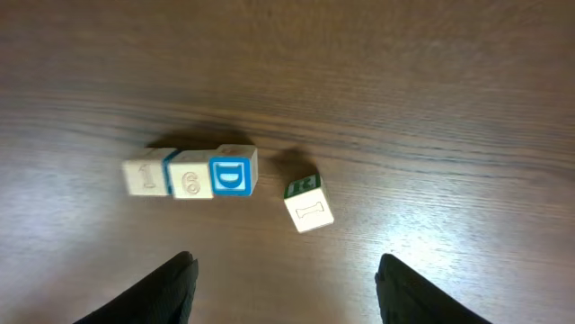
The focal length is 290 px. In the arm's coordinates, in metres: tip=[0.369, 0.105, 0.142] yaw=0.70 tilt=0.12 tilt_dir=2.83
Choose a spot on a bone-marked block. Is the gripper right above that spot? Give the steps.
Bone-marked block: pixel (306, 198)
Going straight down, the gripper lands at: (297, 146)
Gap right in the image ≈ 0.009 m
Gap up in the image ≈ -0.031 m
Image right, in the arm's axes = (cos(yaw), sin(yaw)) = (cos(0.70), sin(0.70)) = (0.765, 0.644)
Image up, in the arm's axes = (-sin(yaw), cos(yaw)) = (-0.644, 0.765)
Move = gap right × image right + gap up × image up = 0.009 × (0.765, 0.644) + (-0.031) × (-0.644, 0.765) = (0.027, -0.018) m
New position = tip + move = (0.369, 0.105) + (0.027, -0.018) = (0.396, 0.087) m
Length of the move = √(0.027² + (-0.018)²) = 0.032 m
Lined up (within 0.02 m)? 0.032 ≥ 0.02, so no
